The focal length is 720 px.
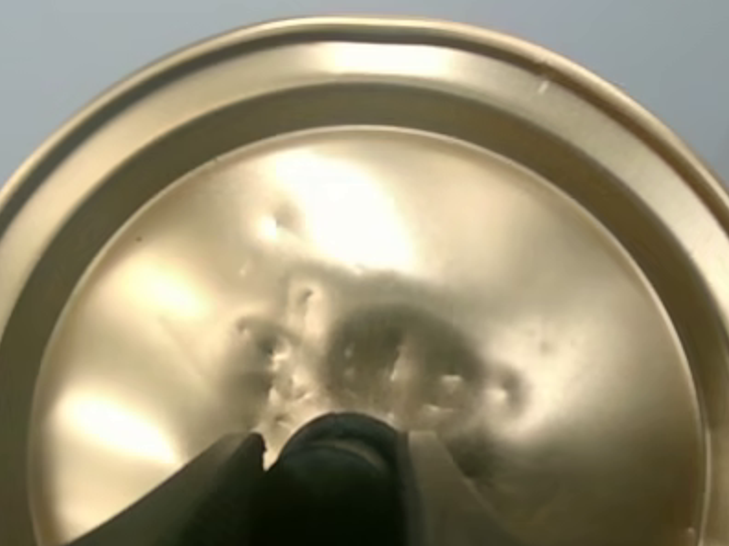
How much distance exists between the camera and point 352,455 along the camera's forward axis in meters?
0.114

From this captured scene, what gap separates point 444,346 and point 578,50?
34.5 centimetres

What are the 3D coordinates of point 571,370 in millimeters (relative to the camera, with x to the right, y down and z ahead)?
(41, 19, 138)

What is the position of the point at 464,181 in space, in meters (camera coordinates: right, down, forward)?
(0.020, -0.018, 0.142)

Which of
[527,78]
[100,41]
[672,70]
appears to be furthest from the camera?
[672,70]

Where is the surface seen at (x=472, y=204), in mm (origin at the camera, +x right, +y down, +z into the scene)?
(21, -13, 141)

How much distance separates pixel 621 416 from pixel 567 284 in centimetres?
2.8

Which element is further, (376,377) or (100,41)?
(100,41)

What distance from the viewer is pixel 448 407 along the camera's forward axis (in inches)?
5.57

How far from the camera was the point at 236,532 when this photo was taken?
0.345 feet

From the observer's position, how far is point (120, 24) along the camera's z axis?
0.392 meters

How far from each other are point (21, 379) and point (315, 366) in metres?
0.061

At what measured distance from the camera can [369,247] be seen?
0.144 m

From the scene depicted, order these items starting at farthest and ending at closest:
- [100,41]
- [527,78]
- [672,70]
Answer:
1. [672,70]
2. [100,41]
3. [527,78]

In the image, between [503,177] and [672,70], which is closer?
[503,177]

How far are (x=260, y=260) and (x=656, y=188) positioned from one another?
7.8cm

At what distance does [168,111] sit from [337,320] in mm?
53

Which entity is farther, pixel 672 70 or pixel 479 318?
pixel 672 70

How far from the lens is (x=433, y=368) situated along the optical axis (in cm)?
14.2

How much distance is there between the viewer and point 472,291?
0.141 meters

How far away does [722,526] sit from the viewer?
0.129m

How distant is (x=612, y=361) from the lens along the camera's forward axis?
0.137 m

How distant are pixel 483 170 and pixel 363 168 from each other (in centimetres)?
2.4
